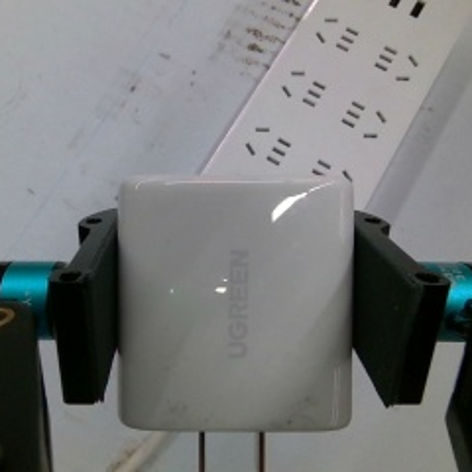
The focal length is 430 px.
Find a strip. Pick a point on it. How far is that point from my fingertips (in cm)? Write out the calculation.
Where the fingertips would meet: at (227, 264), depth: about 11.4 cm
Strip: at (345, 89), depth: about 24.6 cm
Forward = object depth - fingertip depth = 24.6 - 11.4 = 13.2 cm
Right of the fingertips: about 8.0 cm
Down from the fingertips: about -9.2 cm
Distance = sqrt(forward^2 + right^2 + down^2) = sqrt(13.2^2 + 8.0^2 + (-9.2)^2) = 18.0 cm
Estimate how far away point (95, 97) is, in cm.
28.2
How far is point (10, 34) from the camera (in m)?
0.295
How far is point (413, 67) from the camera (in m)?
0.248
